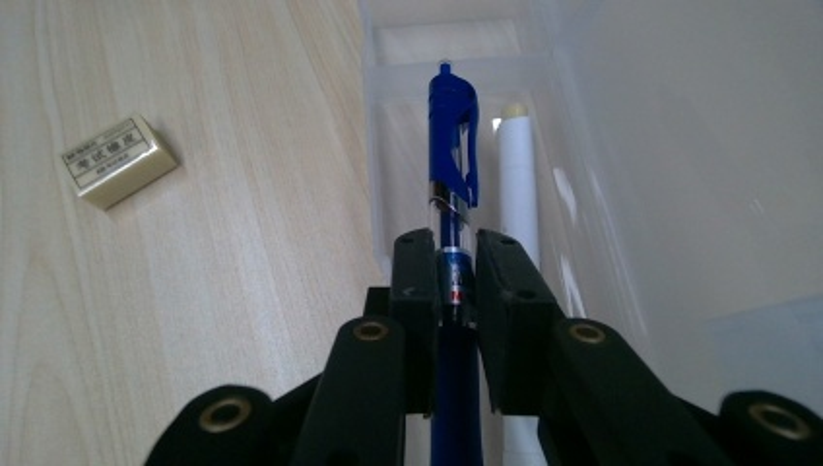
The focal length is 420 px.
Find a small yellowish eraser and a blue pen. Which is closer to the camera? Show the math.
Small yellowish eraser: at (119, 160), depth ≈ 15.1 cm
Blue pen: at (451, 146), depth ≈ 10.9 cm
Comparison: 10.9 < 15.1
Closer to the camera: blue pen
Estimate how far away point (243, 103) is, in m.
0.176
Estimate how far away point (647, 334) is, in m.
0.141
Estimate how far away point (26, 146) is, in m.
0.169
